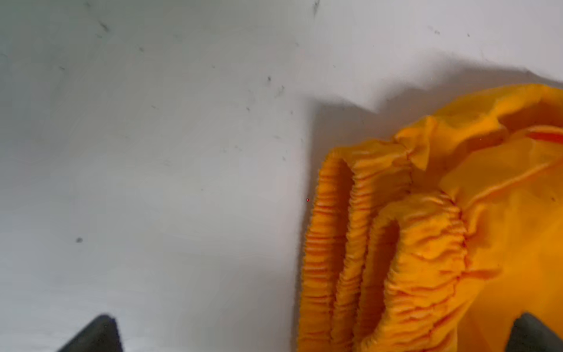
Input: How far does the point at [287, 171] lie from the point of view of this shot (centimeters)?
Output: 19.3
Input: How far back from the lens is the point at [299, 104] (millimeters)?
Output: 190
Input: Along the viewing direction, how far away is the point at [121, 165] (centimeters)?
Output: 15.9
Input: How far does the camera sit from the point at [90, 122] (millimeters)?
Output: 152
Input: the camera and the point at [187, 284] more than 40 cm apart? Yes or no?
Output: No.
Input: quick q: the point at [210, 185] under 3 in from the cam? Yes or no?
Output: No.
